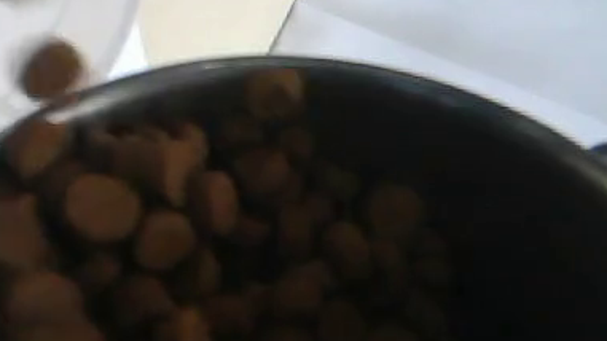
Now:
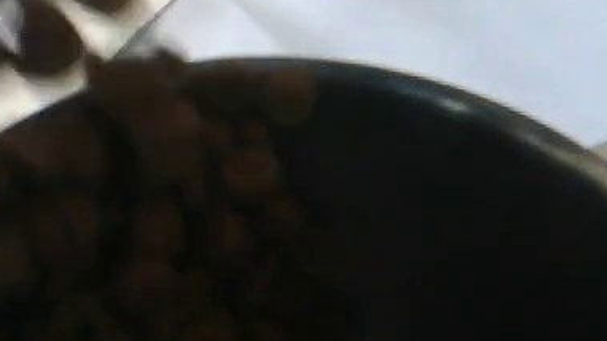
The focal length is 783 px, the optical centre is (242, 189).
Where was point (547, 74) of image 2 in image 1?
out of view
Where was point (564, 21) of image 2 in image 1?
out of view
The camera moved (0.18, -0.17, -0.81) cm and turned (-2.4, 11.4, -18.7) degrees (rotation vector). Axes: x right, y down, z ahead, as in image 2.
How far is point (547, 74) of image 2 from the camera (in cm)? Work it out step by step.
Same point in image 1: out of view, so can't triangulate
Estimated depth ≈ 51.0 cm
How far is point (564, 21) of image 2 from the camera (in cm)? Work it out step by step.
Same point in image 1: out of view, so can't triangulate
Estimated depth ≈ 51.8 cm
